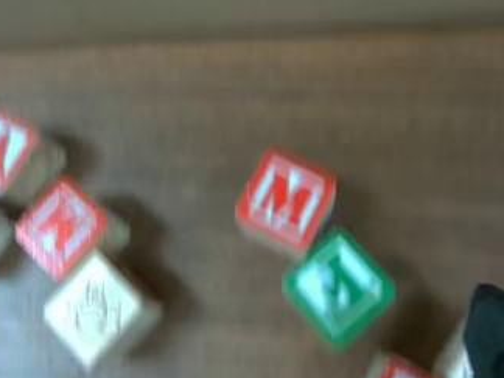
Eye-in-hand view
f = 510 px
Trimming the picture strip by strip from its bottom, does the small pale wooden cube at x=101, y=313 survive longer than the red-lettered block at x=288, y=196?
no
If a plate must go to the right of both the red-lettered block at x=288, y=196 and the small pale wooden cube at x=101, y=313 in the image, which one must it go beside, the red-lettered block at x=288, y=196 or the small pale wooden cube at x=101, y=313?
the red-lettered block
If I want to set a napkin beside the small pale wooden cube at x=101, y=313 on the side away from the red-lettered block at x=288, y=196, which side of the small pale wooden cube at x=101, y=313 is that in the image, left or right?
left
